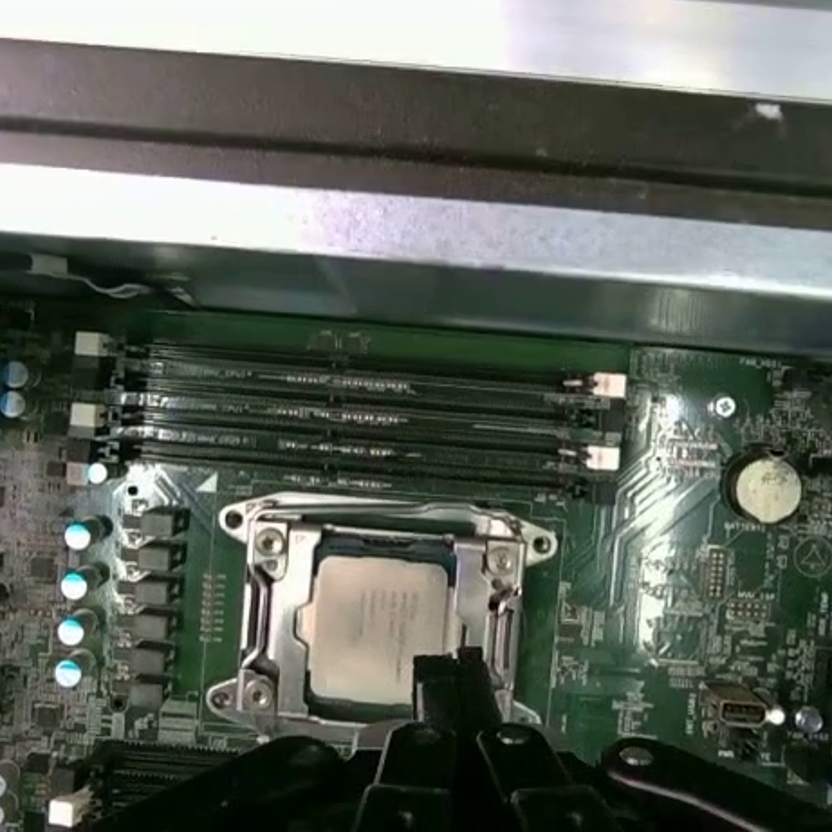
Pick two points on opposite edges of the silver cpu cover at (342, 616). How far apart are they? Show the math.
Physical size ≈ 8.2 cm
Opposite edges: (245, 610), (518, 629)
Size in the image = sqrt((518 - 245)^2 + (629 - 610)^2) = 274 px
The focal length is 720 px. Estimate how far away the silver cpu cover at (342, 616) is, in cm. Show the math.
Distance = focal length * physical size / size in the image = 720 * 8.2 / 274 = 21.5 cm
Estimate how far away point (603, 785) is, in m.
0.10
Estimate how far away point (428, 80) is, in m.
0.07
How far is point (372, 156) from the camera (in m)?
0.07
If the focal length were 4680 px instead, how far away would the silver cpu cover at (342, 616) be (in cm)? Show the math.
Distance = focal length * physical size / size in the image = 4680 * 8.2 / 274 = 140.1 cm
